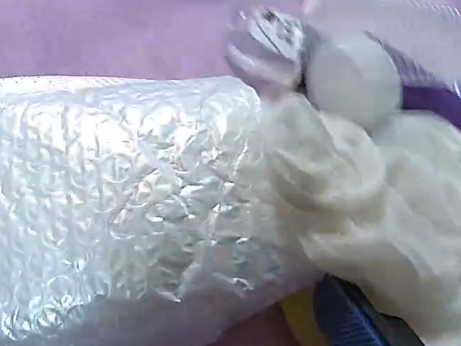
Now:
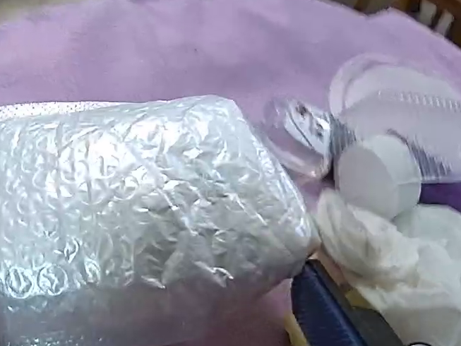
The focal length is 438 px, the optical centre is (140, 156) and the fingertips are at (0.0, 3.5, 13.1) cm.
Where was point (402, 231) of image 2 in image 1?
[381, 142]
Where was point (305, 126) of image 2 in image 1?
[272, 31]
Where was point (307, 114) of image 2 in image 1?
[275, 20]
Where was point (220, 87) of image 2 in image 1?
[186, 1]
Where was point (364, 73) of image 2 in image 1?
out of view
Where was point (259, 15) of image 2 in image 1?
out of view
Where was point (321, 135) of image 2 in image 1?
[291, 40]
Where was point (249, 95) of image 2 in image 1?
[215, 6]
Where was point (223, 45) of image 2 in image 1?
out of view
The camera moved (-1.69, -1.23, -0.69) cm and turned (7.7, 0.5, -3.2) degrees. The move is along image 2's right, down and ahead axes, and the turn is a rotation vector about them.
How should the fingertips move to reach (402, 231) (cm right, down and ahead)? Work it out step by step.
Same point in image 1: (381, 142)
Lens distortion: too large to triangulate
Depth ≈ 13.2 cm
Right of the camera ≈ 9.2 cm
Down from the camera ≈ 2.6 cm
From the fingertips = (right, down, depth) − fingertips = (9.2, 2.6, 13.2) − (0.0, 3.5, 13.1) = (9.2, -0.9, 0.1) cm
Would the fingertips close on that exact spot? no
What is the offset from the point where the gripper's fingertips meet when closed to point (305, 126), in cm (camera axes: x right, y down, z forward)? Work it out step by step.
Same point in image 1: (272, 31)
Lens distortion: large, but it mostly cancels out here
Without the rotation = (272, 31) rotated by (-7.7, -0.5, 3.2) degrees = (269, 100)
Parallax in x = 269 − 305 = -36 px
Pixels from centre = 269 − 140 = 129 px
Depth = (focal length × move right − pixels from centre × move ahead) ÷ parallax = (438 × (-1.69) − 129 × (-0.69)) ÷ (-36) = (-740.22 − (-89.01)) ÷ (-36) = -651.21 ÷ (-36) = 18.1 cm
Right of the camera ≈ 7.2 cm
Down from the camera ≈ -1.3 cm
From the fingertips = (right, down, depth) − fingertips = (7.2, -1.3, 18.1) − (0.0, 3.5, 13.1) = (7.2, -4.8, 5.0) cm
Would the fingertips close on that exact spot? no
